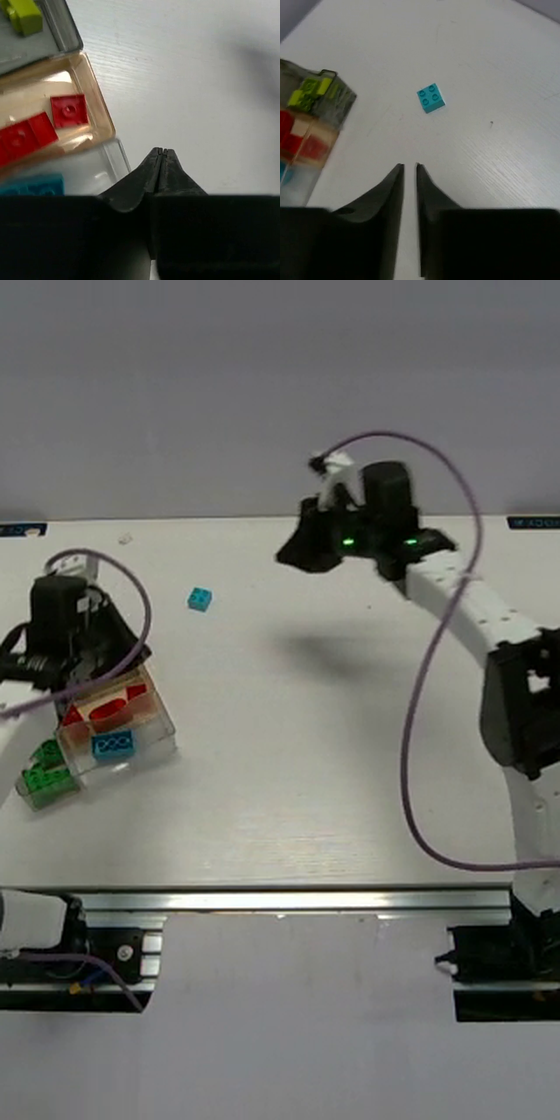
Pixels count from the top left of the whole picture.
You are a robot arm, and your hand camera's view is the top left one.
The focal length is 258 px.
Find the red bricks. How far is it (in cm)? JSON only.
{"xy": [69, 110], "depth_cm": 25.3}
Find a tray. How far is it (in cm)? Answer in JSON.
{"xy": [102, 107], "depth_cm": 22.7}
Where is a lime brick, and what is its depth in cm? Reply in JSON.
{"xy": [19, 6], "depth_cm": 20.5}
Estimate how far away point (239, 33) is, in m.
0.373
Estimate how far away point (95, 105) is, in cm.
24.8
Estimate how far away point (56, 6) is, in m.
0.228
